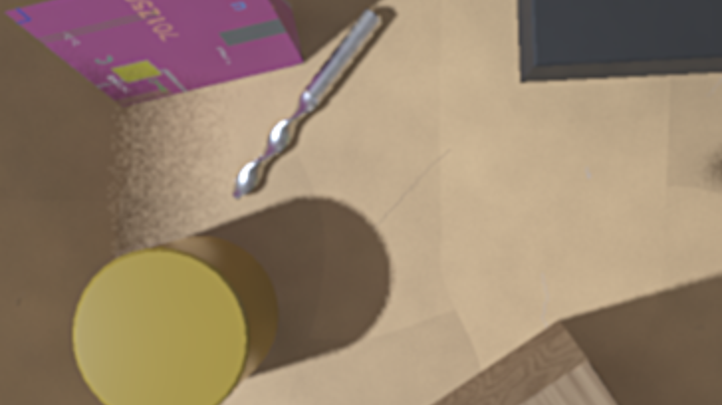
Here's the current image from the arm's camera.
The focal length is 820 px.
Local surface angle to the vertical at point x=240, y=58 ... 17°
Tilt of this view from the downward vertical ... 6°
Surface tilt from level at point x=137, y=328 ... 0°
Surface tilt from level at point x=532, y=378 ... 90°
